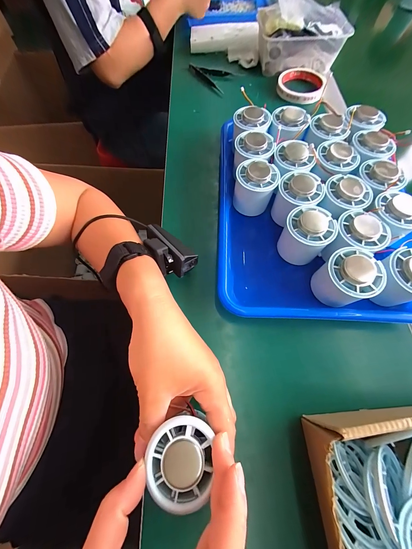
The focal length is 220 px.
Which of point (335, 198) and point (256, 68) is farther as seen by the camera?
point (256, 68)

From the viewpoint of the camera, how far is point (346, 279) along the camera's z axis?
21.8 cm

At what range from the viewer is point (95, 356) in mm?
461

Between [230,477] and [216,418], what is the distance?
0.040 metres

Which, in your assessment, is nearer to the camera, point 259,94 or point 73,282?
point 259,94

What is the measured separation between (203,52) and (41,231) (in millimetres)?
535

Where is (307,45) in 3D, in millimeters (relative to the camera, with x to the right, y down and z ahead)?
(192, -433, 409)

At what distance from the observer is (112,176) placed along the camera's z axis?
2.328ft

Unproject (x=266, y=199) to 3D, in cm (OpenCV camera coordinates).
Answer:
(8.2, -10.1, 29.3)

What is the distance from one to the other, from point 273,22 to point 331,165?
32.6 centimetres

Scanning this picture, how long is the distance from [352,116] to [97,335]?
0.593m

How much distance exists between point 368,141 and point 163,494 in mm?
433

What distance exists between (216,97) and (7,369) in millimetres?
535

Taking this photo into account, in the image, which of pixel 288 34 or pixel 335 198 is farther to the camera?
pixel 288 34

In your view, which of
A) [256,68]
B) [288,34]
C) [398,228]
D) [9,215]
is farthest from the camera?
[256,68]

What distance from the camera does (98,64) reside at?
476mm

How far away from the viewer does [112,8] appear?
44.0 centimetres

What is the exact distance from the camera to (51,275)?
22.90 inches

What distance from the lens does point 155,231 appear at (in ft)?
0.833

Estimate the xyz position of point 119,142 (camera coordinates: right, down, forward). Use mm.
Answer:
(-339, -520, 855)

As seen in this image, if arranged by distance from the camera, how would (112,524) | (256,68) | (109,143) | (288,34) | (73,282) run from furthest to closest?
(109,143) → (73,282) → (256,68) → (288,34) → (112,524)

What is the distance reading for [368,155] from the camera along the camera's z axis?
28.5cm

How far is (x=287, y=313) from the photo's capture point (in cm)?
23.3
